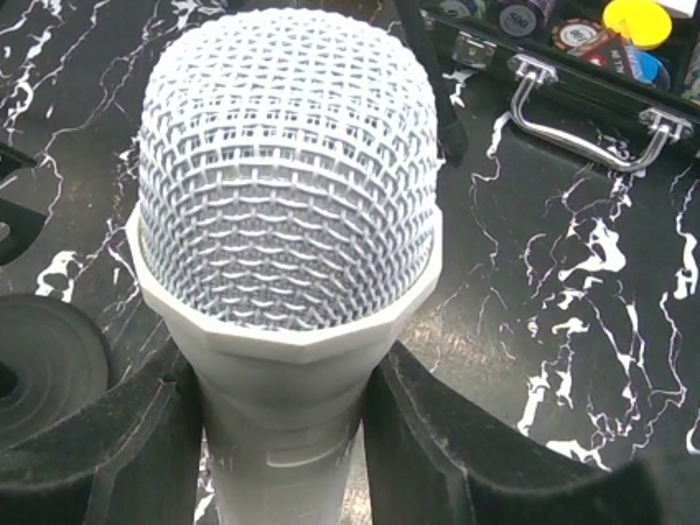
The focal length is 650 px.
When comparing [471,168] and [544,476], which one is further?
[471,168]

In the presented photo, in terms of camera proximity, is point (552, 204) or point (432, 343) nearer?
point (432, 343)

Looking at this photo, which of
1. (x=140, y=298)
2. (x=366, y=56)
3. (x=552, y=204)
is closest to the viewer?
(x=366, y=56)

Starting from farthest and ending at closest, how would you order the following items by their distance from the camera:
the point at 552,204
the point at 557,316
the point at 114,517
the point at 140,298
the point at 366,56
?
the point at 552,204 → the point at 557,316 → the point at 140,298 → the point at 366,56 → the point at 114,517

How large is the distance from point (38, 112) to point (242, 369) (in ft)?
1.36

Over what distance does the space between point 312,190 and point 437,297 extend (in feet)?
1.09

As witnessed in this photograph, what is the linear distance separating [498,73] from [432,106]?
1.365 ft

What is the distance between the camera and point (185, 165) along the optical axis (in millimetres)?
80

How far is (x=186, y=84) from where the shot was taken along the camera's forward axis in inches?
3.14

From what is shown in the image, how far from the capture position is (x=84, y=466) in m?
0.07

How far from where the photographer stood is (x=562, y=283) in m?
0.42

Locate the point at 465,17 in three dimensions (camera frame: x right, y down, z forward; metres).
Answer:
(0.082, -0.176, 0.469)

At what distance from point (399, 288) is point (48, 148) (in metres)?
0.40

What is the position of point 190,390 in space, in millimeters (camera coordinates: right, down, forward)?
(-27, 22, 108)

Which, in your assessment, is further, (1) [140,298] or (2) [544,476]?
(1) [140,298]

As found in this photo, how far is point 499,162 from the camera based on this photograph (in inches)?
18.05

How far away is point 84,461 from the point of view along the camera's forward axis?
7.1 centimetres

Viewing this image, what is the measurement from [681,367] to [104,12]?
471mm

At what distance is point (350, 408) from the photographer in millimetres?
115

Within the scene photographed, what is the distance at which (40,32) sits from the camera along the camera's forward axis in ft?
1.53

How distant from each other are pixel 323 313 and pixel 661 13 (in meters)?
0.52

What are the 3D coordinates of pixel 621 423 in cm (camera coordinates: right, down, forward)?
(15.4, 9.2, 38.1)

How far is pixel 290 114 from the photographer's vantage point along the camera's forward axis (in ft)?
0.26
